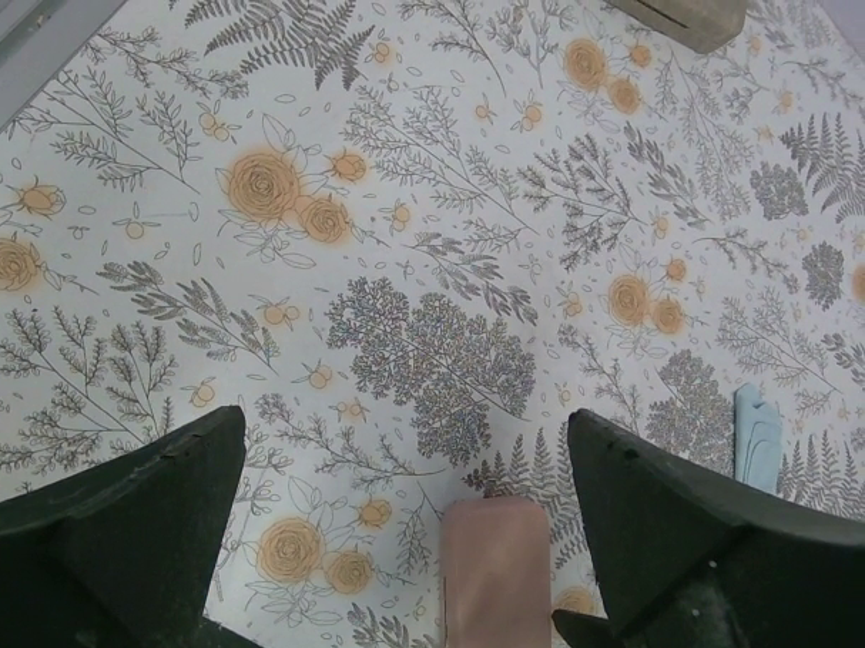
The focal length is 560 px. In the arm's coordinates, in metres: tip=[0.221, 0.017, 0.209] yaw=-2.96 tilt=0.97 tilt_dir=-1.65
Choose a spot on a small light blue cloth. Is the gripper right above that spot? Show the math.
Small light blue cloth: at (758, 426)
Going straight down, the gripper lands at: (291, 393)
Offset right in the picture ≈ 0.384 m
Offset up in the picture ≈ -0.028 m
Picture right, in the arm's axes = (cos(yaw), sin(yaw)) = (cos(-2.96), sin(-2.96)) = (-0.984, -0.181)
Picture up, in the arm's axes = (-sin(yaw), cos(yaw)) = (0.181, -0.984)
Move = offset right × picture right + offset up × picture up = 0.384 × (-0.984, -0.181) + (-0.028) × (0.181, -0.984) = (-0.383, -0.042) m
Goal = tip + move = (0.221, 0.017) + (-0.383, -0.042) = (-0.162, -0.025) m
Length of the move = √((-0.383)² + (-0.042)²) = 0.385 m
Lined up (within 0.02 m)? 0.385 ≥ 0.02, so no
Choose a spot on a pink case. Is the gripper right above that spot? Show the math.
Pink case: at (496, 547)
Going straight down, the gripper lands at: (291, 393)
Offset right in the picture ≈ 0.125 m
Offset up in the picture ≈ -0.095 m
Picture right, in the arm's axes = (cos(yaw), sin(yaw)) = (cos(-2.96), sin(-2.96)) = (-0.984, -0.181)
Picture up, in the arm's axes = (-sin(yaw), cos(yaw)) = (0.181, -0.984)
Move = offset right × picture right + offset up × picture up = 0.125 × (-0.984, -0.181) + (-0.095) × (0.181, -0.984) = (-0.140, 0.071) m
Goal = tip + move = (0.221, 0.017) + (-0.140, 0.071) = (0.081, 0.088) m
Length of the move = √((-0.140)² + 0.071²) = 0.157 m
Lined up (within 0.02 m)? 0.157 ≥ 0.02, so no
